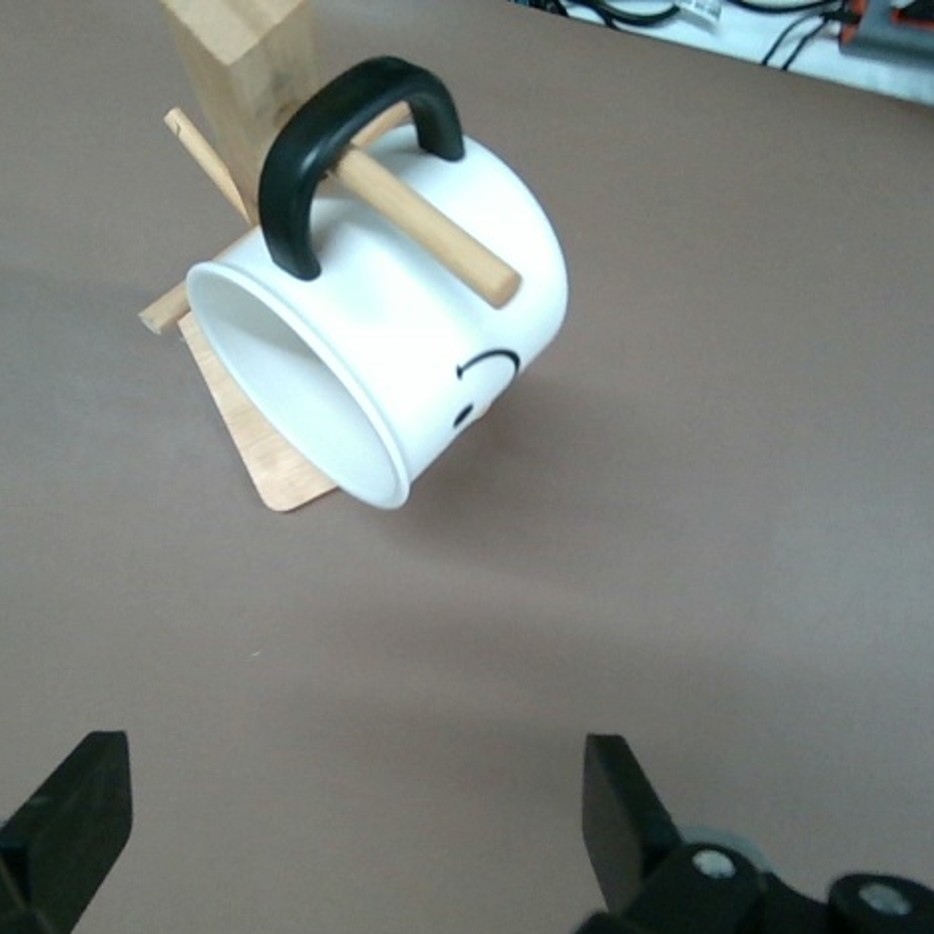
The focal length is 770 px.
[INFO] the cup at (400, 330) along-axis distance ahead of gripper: 5.4 cm
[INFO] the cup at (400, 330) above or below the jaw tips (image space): above
